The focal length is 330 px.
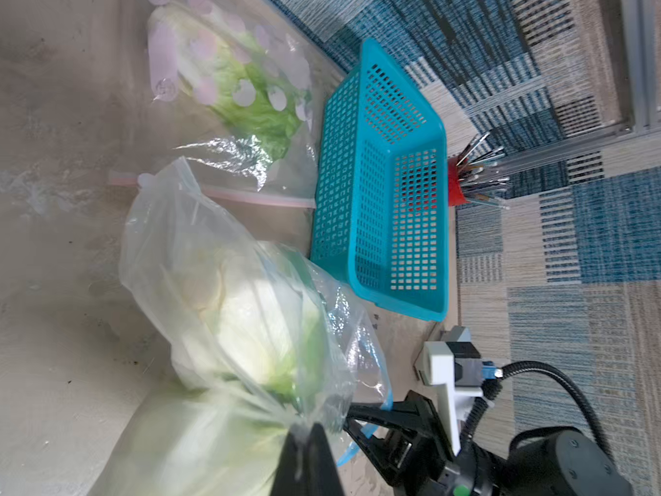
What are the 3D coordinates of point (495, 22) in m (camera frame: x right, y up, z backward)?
(0.257, 0.332, -0.540)

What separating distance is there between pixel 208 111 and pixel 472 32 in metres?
0.46

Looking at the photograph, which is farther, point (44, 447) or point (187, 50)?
point (187, 50)

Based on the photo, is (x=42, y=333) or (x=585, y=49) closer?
(x=42, y=333)

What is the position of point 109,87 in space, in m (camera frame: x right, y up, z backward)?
(-0.212, 0.144, -0.301)

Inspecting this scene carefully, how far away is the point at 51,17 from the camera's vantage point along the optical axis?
271 millimetres

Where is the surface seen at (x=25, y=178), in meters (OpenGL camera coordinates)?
(-0.245, 0.052, -0.246)

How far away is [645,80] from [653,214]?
0.787 ft

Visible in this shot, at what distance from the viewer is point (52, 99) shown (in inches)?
10.46

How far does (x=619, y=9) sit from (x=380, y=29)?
0.34m

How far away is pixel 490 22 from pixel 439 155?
0.20m

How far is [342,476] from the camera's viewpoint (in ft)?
1.54

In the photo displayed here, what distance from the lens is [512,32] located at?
556 mm

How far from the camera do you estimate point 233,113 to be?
33.7cm

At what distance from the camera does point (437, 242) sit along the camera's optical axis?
583 mm

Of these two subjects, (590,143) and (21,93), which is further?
(590,143)

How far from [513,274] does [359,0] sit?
65.4 centimetres

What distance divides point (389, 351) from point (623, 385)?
456 millimetres

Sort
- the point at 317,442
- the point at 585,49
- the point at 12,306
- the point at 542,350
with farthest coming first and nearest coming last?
the point at 542,350 > the point at 585,49 > the point at 12,306 > the point at 317,442

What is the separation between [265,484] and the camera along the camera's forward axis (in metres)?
0.12

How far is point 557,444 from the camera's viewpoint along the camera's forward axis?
0.28m

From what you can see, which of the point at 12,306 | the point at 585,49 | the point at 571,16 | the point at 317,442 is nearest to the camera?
the point at 317,442

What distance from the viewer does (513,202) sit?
85.8cm
